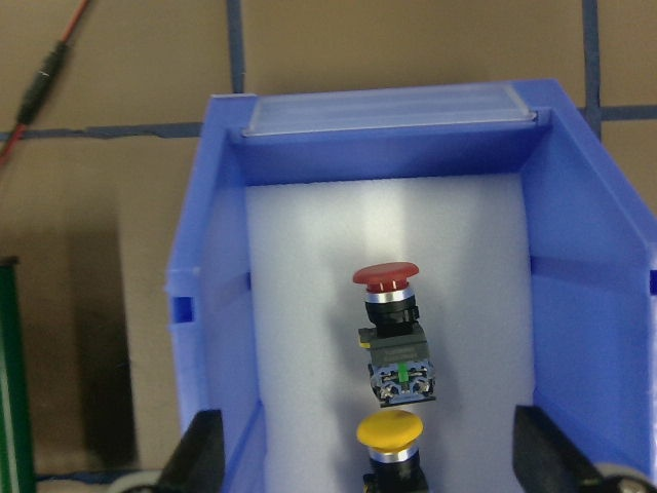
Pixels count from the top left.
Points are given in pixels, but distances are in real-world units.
The Euclidean distance from the point at x=252, y=434 to the point at x=140, y=345 measures 0.116 metres.
The estimated depth of the point at x=252, y=434 from the camera is 0.290 metres.
Of the point at x=540, y=411 and the point at x=176, y=106, the one with the larger depth is the point at x=176, y=106.
From where the picture was taken, the point at x=126, y=156 is about 0.373 metres away.
The camera sees the point at x=14, y=120 at a depth of 0.376 metres.
The point at x=458, y=349 is at a depth of 0.335 metres.
The distance from the camera to the point at x=140, y=345 is 0.348 metres.
The real-world distance between the point at x=126, y=156 and the point at x=176, y=106 is approximately 0.055 metres.
